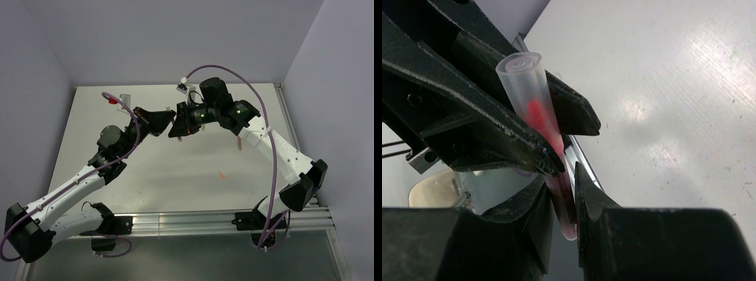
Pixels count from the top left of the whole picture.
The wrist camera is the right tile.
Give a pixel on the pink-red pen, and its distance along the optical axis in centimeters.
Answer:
(564, 211), 11.7 centimeters

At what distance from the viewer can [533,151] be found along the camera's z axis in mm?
68

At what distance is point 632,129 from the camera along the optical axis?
0.450 meters

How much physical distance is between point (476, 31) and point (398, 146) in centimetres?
245.6

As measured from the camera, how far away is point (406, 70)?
79 mm

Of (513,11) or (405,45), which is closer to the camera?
(405,45)

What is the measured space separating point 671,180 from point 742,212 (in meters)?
0.107

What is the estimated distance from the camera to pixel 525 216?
68 mm

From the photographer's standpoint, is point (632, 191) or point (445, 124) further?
point (632, 191)

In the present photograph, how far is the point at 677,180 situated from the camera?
393 mm

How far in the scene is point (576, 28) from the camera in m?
0.554

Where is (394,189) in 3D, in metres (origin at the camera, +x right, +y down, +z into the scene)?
(-1.597, 0.454, 2.030)

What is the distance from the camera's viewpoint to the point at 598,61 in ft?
1.668

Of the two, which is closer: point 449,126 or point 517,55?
point 517,55

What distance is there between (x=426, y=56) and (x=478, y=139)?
0.130 ft

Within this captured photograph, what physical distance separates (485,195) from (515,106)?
2.521 feet

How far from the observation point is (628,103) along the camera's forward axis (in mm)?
457

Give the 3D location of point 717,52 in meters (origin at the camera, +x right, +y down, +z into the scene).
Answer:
(0.230, -0.139, 0.363)
